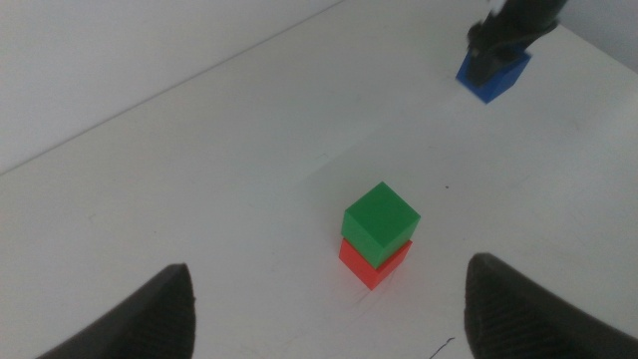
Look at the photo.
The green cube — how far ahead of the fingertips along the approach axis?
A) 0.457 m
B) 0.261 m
B
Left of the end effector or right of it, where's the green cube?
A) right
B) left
A
